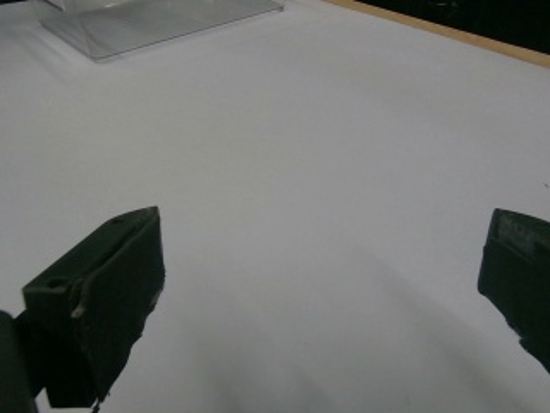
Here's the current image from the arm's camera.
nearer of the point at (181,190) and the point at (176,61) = the point at (181,190)
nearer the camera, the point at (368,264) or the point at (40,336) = the point at (40,336)
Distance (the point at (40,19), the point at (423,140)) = 431 mm
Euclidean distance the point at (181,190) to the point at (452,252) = 154 mm
